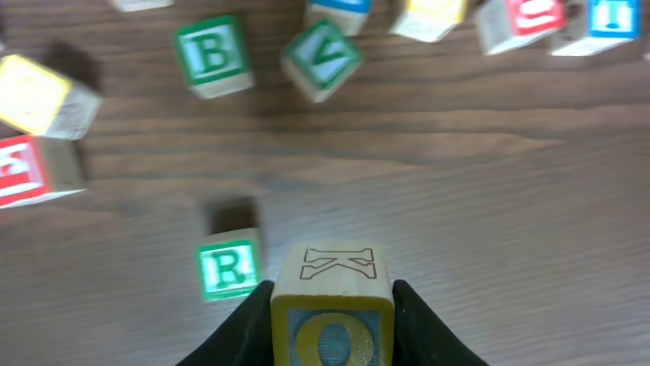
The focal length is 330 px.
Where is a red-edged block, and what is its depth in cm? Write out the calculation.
Location: (39, 163)
Edges: (32, 136), (42, 200)
Span in the image = sqrt((42 - 32)^2 + (200 - 136)^2) = 65 px
Real span: about 3.1 cm
Depth = focal length * real span / span in the image = 330 * 3.1 / 65 = 15.7 cm
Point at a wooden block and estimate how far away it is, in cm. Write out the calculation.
Location: (332, 304)
Edges: (271, 303), (393, 303)
Span in the image = 393 - 271 = 122 px
Real span: about 2.9 cm
Depth = focal length * real span / span in the image = 330 * 2.9 / 122 = 7.8 cm
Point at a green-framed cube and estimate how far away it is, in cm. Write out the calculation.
Location: (229, 257)
Edges: (198, 269), (258, 261)
Span in the image = sqrt((258 - 198)^2 + (269 - 261)^2) = 61 px
Real span: about 3.1 cm
Depth = focal length * real span / span in the image = 330 * 3.1 / 61 = 16.8 cm
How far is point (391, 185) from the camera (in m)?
0.210
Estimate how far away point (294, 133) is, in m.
0.201
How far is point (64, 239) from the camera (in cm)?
18.8
